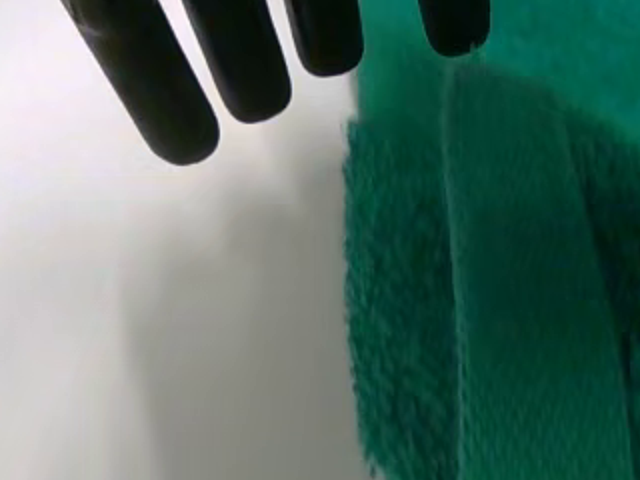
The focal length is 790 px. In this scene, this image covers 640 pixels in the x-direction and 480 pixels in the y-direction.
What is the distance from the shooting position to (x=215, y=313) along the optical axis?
0.697ft

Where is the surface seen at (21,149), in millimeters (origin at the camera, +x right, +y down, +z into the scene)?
(-108, -33, 306)

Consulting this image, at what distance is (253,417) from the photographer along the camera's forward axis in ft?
0.606

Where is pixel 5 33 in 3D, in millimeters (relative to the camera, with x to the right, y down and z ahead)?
(-144, -96, 389)

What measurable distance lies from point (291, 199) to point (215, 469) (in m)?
0.084

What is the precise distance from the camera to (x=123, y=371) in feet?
0.688

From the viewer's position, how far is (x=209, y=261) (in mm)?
228

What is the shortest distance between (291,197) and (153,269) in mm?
44

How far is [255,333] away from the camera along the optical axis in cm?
20.2

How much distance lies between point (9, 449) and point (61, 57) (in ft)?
0.645

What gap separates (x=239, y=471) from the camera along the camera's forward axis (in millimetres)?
176

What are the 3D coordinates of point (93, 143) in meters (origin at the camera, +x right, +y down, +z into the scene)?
(-0.079, -0.034, 0.292)

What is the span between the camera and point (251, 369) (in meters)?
0.195

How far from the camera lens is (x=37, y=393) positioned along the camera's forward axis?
215 millimetres

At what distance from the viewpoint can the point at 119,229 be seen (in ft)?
0.825

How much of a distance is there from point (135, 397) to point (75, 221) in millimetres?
82
